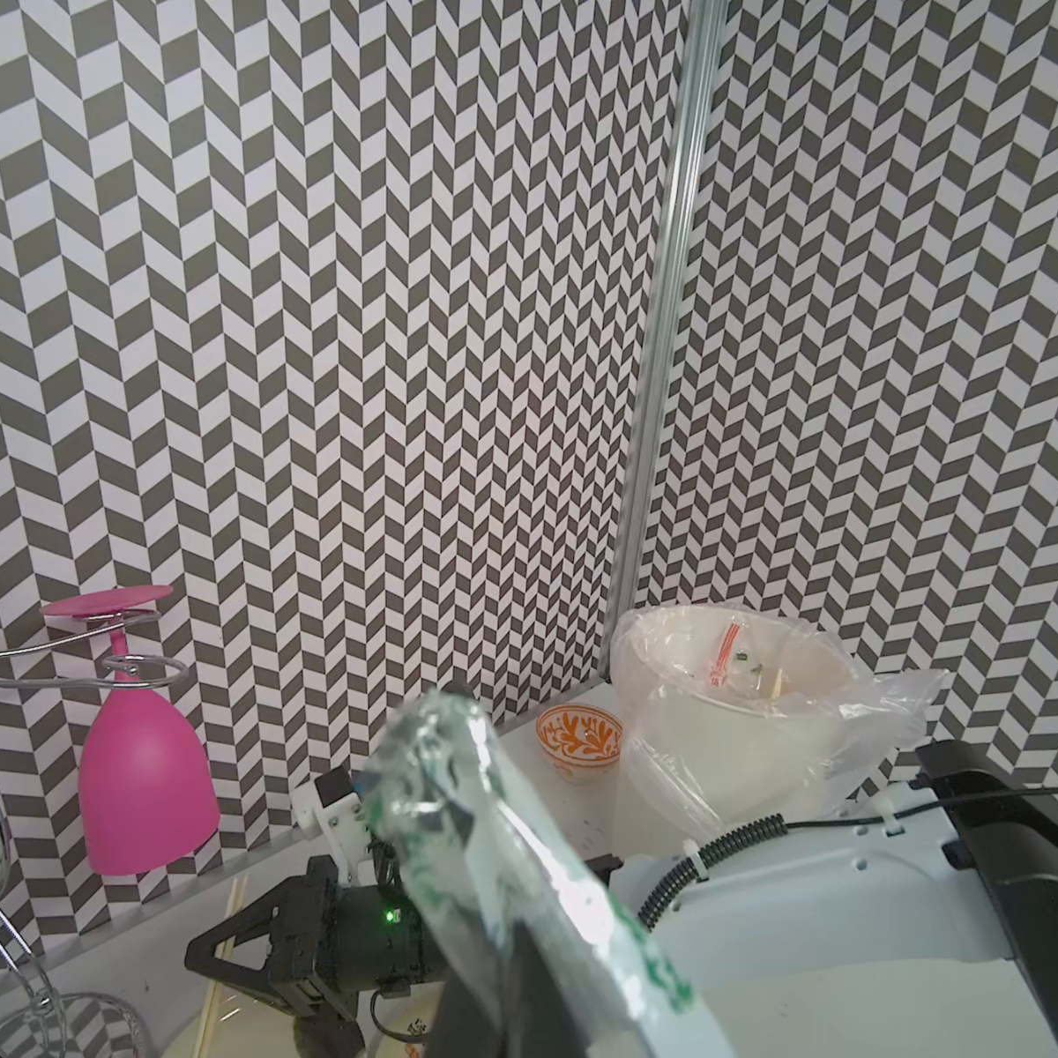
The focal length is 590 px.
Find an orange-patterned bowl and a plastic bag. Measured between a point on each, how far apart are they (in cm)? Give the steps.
Orange-patterned bowl: pixel (577, 733), depth ~ 72.7 cm
Plastic bag: pixel (759, 721), depth ~ 42.7 cm
Gap across the image ~ 11.6 cm
Depth gap = 72.7 - 42.7 = 30.0 cm
Distance = sqrt(gap across the image**2 + depth gap**2) = sqrt(11.6**2 + 30.0**2) = 32.2 cm
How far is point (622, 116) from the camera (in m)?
0.637
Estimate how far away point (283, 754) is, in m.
0.600
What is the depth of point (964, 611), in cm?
60.2
